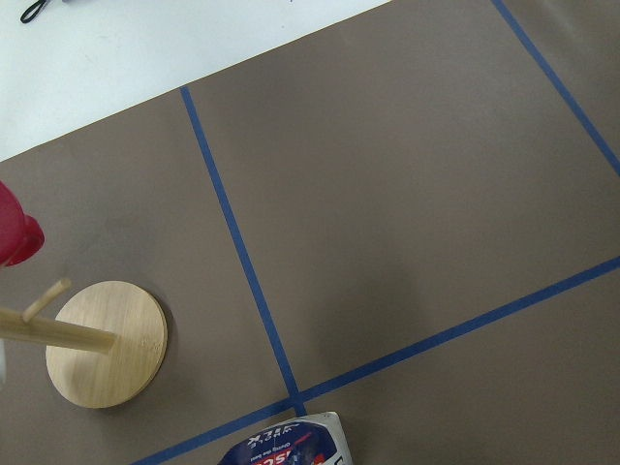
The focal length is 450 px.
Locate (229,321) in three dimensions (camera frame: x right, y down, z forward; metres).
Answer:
(-0.084, 0.088, 0.464)

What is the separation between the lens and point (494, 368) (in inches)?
16.53

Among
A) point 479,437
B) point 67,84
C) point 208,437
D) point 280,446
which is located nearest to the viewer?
point 280,446

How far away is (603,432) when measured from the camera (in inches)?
15.47

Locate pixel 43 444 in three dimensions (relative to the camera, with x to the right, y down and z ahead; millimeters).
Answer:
(-266, 208, 446)

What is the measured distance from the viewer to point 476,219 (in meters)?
0.47

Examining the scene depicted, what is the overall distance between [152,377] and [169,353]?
2.7 centimetres

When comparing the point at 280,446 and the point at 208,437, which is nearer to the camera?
the point at 280,446

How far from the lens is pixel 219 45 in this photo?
689 millimetres

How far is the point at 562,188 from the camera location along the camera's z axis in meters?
0.47

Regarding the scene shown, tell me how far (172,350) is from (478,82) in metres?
0.45

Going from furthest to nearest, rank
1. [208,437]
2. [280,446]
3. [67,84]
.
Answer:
1. [67,84]
2. [208,437]
3. [280,446]

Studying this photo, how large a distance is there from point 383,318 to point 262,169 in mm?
214

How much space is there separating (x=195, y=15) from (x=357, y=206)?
1.490 ft

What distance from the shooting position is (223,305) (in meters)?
0.47

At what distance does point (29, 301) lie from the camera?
496 millimetres

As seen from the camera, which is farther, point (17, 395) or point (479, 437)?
point (17, 395)

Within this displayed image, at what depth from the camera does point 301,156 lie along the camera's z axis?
51.5 cm

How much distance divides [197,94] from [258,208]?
0.18 m

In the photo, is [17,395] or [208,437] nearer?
[208,437]

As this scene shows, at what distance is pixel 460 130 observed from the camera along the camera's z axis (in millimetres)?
502

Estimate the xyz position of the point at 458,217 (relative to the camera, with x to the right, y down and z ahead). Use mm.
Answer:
(155, -19, 470)

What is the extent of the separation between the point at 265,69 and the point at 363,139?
0.16 metres
